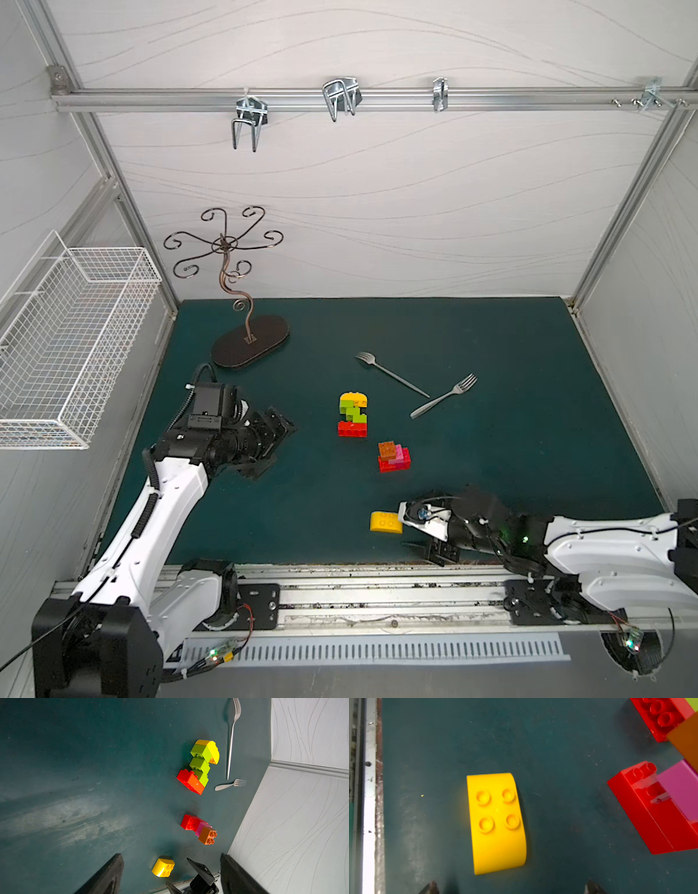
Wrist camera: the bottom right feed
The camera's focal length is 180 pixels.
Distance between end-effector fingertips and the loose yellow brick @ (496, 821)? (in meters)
around 0.037 meters
